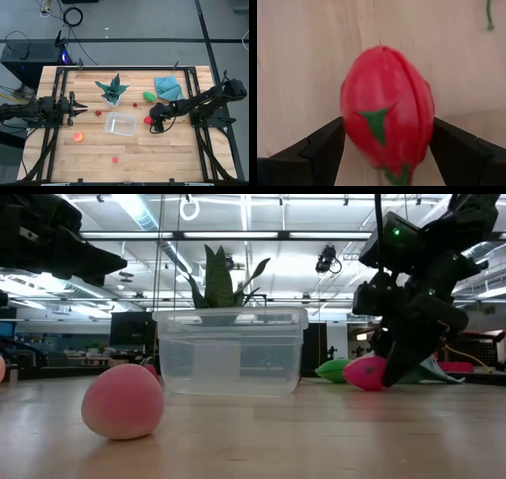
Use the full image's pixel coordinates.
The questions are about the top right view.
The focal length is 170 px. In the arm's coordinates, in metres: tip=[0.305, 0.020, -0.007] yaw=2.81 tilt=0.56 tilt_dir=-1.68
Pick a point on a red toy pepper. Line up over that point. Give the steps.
Red toy pepper: at (387, 111)
Going straight down, the gripper lands at: (389, 122)
Offset right in the picture ≈ 0.001 m
Offset up in the picture ≈ 0.004 m
Picture right, in the arm's axes = (cos(yaw), sin(yaw)) = (cos(2.81), sin(2.81)) = (-0.946, 0.326)
Picture up, in the arm's axes = (-sin(yaw), cos(yaw)) = (-0.326, -0.946)
Move = offset right × picture right + offset up × picture up = 0.001 × (-0.946, 0.326) + 0.004 × (-0.326, -0.946) = (-0.002, -0.003) m
Target = tip + move = (0.305, 0.020) + (-0.002, -0.003) = (0.303, 0.017) m
Distance to move = √((-0.002)² + (-0.003)²) = 0.004 m
Lined up before moving (within 0.02 m)? 0.004 < 0.02, so yes
